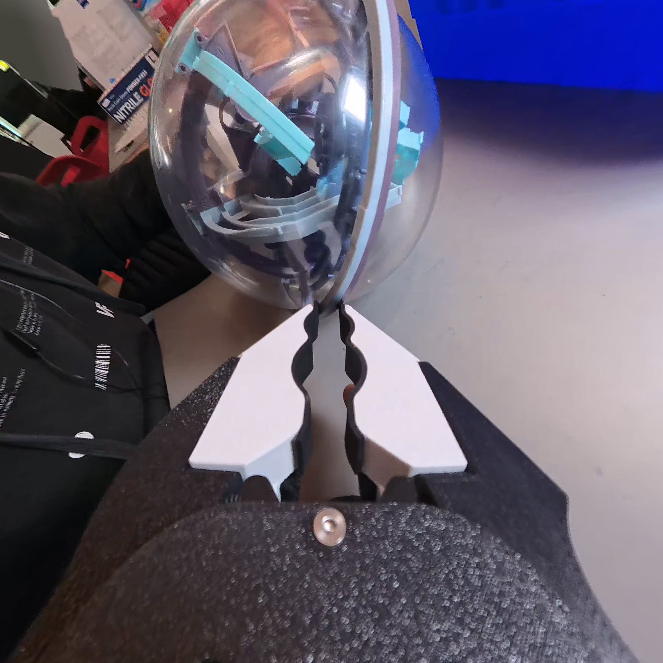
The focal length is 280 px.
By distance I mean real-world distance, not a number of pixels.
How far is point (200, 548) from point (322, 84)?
151 millimetres

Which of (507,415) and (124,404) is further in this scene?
(124,404)

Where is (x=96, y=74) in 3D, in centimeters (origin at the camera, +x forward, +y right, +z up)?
(84.0, -70.8, 77.7)

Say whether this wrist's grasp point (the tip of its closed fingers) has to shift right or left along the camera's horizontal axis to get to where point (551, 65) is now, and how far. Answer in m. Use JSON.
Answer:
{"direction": "right", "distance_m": 0.159}

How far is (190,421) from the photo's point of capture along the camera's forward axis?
7.3 centimetres

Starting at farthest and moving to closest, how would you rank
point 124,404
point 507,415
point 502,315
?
point 124,404, point 502,315, point 507,415

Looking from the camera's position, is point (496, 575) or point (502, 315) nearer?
point (496, 575)

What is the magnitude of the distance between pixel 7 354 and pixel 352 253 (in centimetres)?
26.2

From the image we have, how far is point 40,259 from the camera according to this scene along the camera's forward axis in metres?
0.286

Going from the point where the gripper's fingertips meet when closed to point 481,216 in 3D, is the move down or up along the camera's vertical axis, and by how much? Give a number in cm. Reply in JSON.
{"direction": "up", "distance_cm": 6.6}

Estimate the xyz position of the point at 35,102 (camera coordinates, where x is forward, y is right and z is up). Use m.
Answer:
(2.195, -2.334, 1.805)

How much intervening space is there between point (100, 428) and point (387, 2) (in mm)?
295

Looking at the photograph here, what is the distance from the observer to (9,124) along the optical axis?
178.37 inches

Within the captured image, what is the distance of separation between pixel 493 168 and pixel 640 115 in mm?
80

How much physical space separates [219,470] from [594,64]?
1.023 feet

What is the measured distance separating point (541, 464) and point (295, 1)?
221 millimetres

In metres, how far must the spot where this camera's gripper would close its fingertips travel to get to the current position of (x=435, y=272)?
0.086

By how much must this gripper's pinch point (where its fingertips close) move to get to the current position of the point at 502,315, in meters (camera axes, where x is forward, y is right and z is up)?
(0.008, 0.099, -0.005)

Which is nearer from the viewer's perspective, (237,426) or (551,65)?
(237,426)

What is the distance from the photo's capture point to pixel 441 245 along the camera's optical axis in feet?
0.653

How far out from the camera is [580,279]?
0.150 m

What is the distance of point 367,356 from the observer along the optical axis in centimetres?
9.7

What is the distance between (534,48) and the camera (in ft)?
0.661

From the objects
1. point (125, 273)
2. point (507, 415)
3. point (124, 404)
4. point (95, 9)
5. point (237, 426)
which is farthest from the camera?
point (95, 9)

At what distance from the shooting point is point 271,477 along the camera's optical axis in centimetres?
6.9

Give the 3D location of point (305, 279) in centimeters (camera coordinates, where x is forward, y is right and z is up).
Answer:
(14.2, -1.3, 2.7)

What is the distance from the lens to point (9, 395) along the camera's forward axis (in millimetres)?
187
